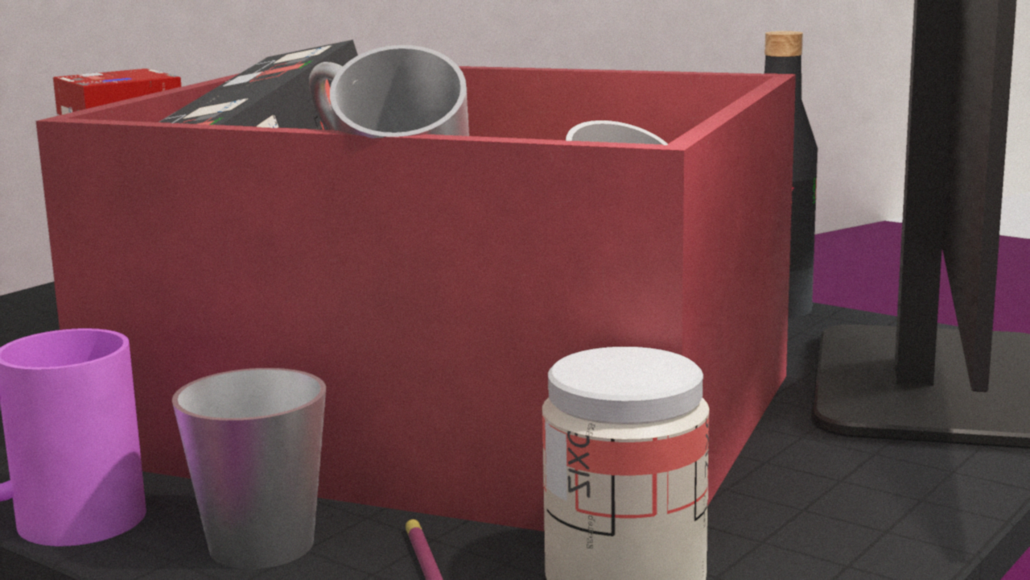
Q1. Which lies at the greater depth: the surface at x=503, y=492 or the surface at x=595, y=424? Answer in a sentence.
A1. The surface at x=503, y=492 is more distant.

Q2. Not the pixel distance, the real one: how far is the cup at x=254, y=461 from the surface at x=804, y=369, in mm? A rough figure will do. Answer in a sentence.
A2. I get 472 mm.

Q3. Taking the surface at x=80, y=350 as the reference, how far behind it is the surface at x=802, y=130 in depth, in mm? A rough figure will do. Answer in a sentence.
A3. The surface at x=802, y=130 sits 306 mm further back.

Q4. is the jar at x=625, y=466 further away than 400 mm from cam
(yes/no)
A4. yes

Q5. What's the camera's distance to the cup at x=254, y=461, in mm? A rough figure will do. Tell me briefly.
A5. Looks like 731 mm.

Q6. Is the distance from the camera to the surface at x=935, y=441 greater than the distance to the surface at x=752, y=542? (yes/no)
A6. yes

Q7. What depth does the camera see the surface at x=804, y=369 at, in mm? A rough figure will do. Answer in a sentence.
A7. The camera is 1046 mm from the surface at x=804, y=369.

